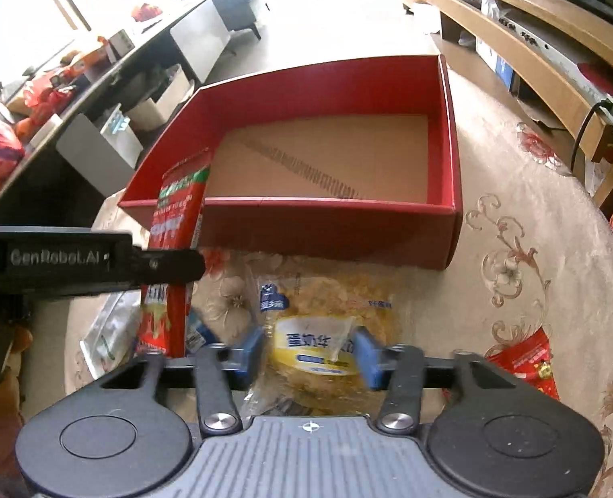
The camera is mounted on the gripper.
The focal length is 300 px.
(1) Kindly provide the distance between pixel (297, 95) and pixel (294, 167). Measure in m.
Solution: Approx. 0.089 m.
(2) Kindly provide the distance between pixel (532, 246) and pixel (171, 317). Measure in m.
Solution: Approx. 0.245 m.
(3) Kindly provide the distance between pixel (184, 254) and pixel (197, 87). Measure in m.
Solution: Approx. 1.083 m.
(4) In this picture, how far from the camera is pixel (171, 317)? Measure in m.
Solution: Approx. 0.147 m.
